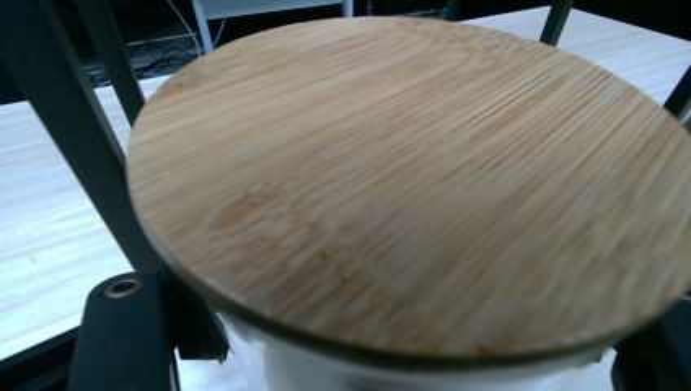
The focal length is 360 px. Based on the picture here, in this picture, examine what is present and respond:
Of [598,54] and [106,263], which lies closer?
[106,263]

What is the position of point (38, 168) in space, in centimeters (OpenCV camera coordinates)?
(-20.6, -1.8, 23.5)

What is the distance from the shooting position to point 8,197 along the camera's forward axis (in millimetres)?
214

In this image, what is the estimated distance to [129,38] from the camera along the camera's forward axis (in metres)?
1.796

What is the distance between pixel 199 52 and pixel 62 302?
6.640 ft

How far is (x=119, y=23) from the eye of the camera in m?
1.733

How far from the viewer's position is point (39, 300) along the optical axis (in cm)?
16.2

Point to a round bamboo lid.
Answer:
[406,180]

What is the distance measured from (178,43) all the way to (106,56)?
6.699 feet

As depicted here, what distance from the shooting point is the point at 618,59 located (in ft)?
1.162

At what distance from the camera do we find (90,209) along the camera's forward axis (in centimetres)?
20.6

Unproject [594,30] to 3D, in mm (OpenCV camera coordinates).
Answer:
(295, -197, 417)

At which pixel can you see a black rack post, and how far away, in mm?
(77, 139), 80 mm

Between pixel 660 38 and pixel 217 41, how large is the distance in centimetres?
191.3

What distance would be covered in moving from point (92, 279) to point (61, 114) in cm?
12.6

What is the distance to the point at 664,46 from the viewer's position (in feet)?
1.243

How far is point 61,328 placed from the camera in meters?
0.152

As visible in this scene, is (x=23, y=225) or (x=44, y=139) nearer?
(x=23, y=225)

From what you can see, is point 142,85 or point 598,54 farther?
point 598,54
